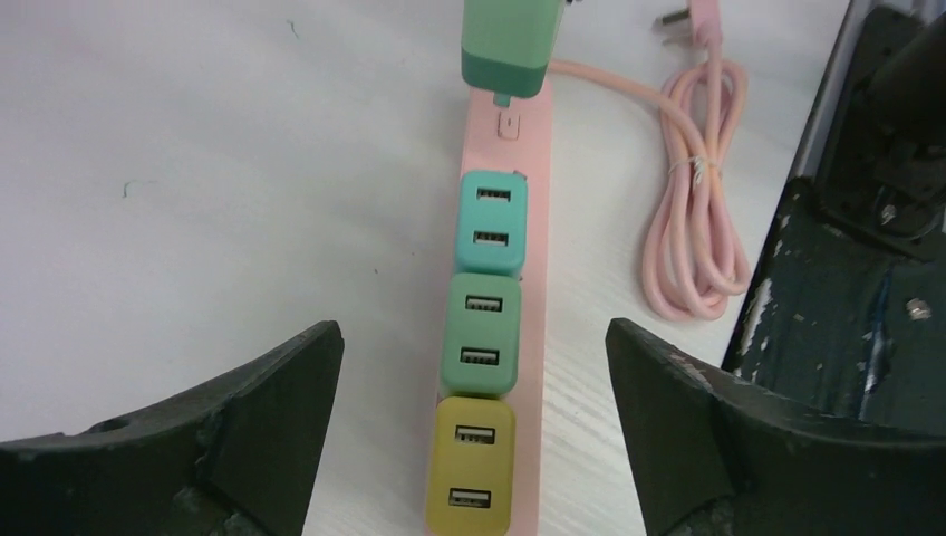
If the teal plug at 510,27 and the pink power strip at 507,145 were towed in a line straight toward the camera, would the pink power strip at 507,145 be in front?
no
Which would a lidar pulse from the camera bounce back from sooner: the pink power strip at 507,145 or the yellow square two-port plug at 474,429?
the yellow square two-port plug
